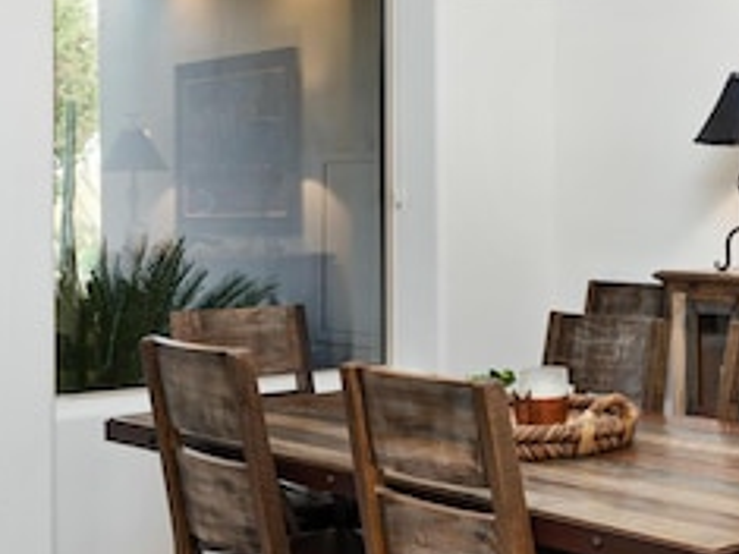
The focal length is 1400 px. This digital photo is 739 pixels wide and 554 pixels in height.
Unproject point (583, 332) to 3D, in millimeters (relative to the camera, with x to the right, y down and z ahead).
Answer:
(610, 158, 3961)

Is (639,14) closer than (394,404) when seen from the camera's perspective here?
No

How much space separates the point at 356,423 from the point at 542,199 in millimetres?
3376

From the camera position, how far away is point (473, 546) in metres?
2.43

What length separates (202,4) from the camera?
5230 millimetres

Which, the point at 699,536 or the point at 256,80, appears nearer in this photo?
the point at 699,536

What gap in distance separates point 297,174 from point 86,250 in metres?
0.91

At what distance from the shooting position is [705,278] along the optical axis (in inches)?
179

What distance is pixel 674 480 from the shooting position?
2.66 metres

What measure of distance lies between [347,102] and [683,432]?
281cm

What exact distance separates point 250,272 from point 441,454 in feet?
10.0

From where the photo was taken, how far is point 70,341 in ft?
16.5

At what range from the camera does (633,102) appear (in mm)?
5473

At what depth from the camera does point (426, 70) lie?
5.59 metres

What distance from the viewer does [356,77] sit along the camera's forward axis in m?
5.71

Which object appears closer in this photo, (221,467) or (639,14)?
(221,467)

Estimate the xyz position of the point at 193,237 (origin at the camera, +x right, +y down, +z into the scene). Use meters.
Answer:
(-0.63, -0.15, 5.28)

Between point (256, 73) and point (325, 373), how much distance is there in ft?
3.95

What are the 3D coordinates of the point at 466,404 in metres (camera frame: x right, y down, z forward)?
(0.17, 0.21, 2.37)

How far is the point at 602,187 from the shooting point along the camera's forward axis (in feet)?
18.5

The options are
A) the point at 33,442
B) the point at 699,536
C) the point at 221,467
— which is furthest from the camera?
the point at 33,442

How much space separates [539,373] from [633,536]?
915 millimetres

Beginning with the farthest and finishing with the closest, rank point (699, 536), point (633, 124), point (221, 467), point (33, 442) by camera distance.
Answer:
point (633, 124)
point (33, 442)
point (221, 467)
point (699, 536)
